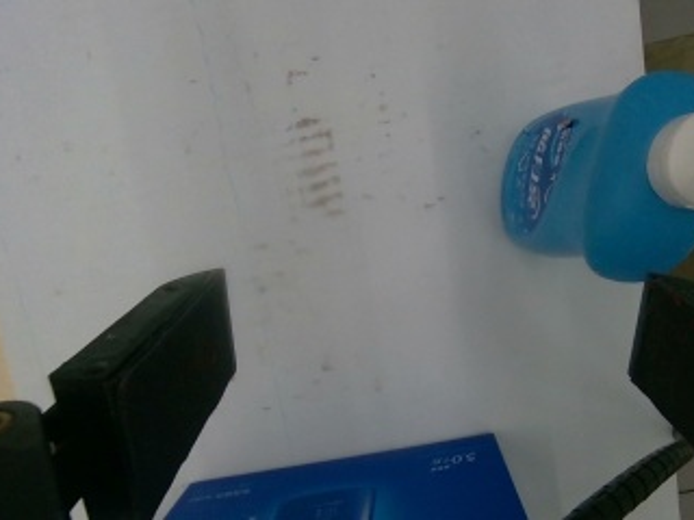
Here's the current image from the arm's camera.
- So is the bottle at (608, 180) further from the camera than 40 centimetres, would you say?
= No.
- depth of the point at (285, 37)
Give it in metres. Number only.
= 0.328
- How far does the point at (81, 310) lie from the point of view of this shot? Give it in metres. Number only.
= 0.369
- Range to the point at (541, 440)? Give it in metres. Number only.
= 0.355
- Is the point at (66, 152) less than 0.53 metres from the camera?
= Yes.
